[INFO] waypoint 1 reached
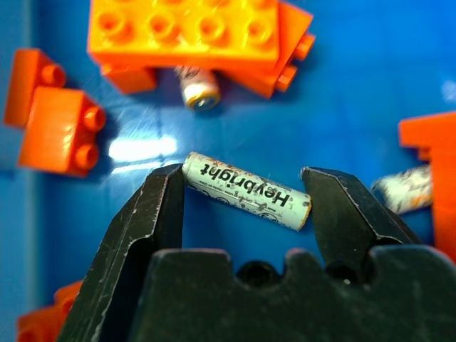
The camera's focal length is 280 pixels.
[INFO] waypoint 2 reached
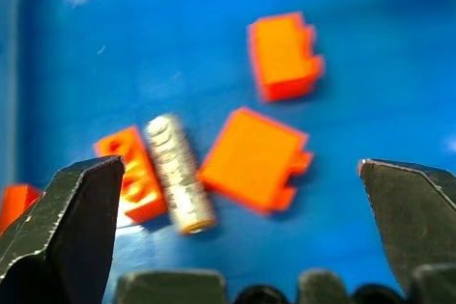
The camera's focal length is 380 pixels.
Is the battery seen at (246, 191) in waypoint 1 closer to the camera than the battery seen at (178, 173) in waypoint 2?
Yes
